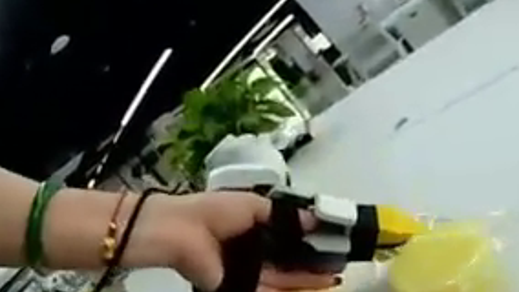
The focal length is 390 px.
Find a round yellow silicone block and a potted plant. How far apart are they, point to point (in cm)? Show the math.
Round yellow silicone block: at (450, 283), depth ≈ 21.6 cm
Potted plant: at (242, 104), depth ≈ 95.4 cm
Offset across the image ≈ 32.3 cm
Depth offset = 95.4 - 21.6 = 73.8 cm
Distance = sqrt(offset across the image^2 + depth offset^2) = sqrt(32.3^2 + 73.8^2) = 80.6 cm
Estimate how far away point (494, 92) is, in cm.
47.3
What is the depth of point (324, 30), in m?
5.555
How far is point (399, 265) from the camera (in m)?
0.270
